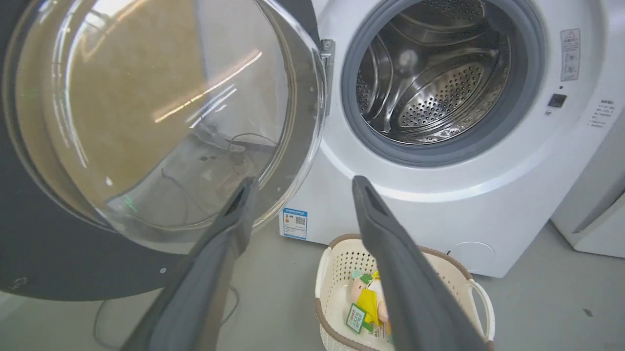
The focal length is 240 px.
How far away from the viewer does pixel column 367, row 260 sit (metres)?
0.577 m
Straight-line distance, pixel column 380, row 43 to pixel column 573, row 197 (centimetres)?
79.3 cm
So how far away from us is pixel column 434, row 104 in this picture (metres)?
0.737 m
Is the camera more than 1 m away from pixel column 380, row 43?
No
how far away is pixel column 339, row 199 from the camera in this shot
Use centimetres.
57.9 cm
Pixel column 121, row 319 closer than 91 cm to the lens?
Yes
